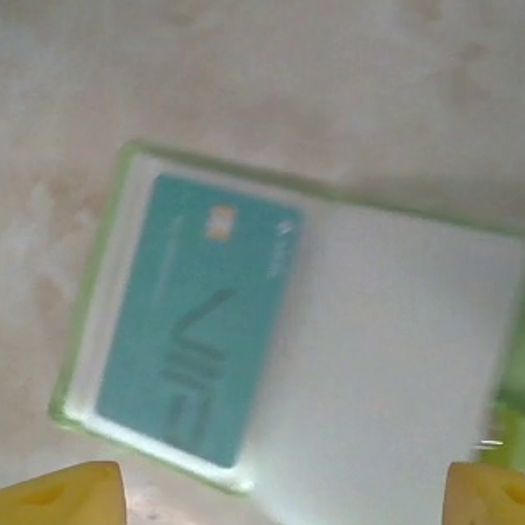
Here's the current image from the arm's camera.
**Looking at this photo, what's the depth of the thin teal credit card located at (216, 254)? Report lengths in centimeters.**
around 21.5 cm

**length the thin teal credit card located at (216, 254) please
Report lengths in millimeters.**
around 85 mm

